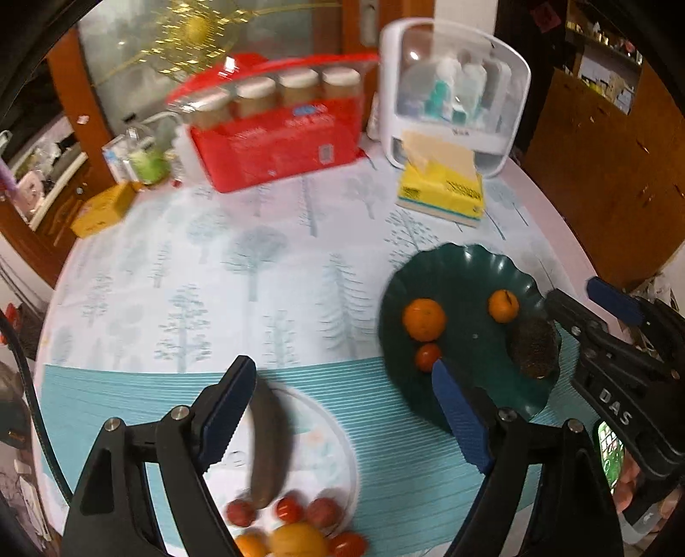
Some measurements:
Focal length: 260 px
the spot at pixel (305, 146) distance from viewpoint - 15.2 in
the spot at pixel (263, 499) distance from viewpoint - 6.9 in
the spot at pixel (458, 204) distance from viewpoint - 13.5 in
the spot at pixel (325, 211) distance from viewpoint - 15.2 in
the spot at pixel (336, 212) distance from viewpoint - 15.1 in
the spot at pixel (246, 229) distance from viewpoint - 14.6 in
